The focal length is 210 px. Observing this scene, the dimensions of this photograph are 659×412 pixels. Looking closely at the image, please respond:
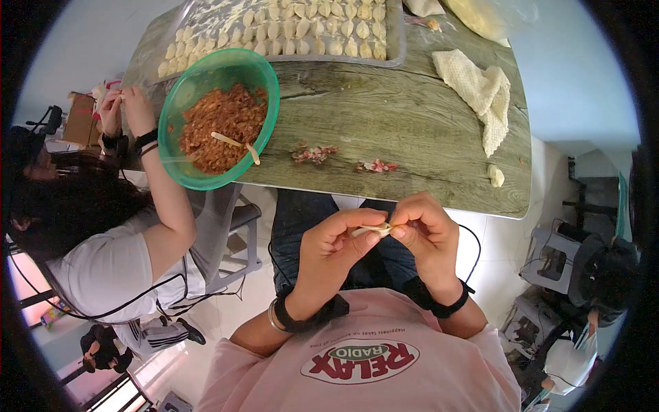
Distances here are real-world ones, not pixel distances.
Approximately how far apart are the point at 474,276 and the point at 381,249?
3.755ft

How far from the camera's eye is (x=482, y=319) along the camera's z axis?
0.231 metres

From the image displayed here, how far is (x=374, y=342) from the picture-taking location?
206 mm

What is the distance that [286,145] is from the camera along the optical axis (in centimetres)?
33.3

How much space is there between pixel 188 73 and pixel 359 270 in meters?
0.486

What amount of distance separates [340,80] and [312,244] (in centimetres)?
27.2

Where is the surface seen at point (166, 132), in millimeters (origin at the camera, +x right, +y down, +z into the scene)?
(-281, -115, 281)

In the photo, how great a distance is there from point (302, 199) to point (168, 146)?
0.341 meters

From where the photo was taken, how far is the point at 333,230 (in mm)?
214

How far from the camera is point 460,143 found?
305 mm

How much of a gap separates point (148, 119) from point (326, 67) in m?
0.380

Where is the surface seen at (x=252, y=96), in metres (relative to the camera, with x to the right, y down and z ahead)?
(-0.128, -0.178, 0.325)

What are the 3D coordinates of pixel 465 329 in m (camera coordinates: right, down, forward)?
(0.213, 0.201, 0.220)

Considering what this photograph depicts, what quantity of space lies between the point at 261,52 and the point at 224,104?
4.92 inches

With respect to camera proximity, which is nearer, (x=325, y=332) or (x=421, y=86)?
(x=325, y=332)

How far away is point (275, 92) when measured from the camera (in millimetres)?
257

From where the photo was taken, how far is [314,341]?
0.229 m

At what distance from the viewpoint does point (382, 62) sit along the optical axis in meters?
0.267

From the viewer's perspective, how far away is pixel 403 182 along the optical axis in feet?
1.046
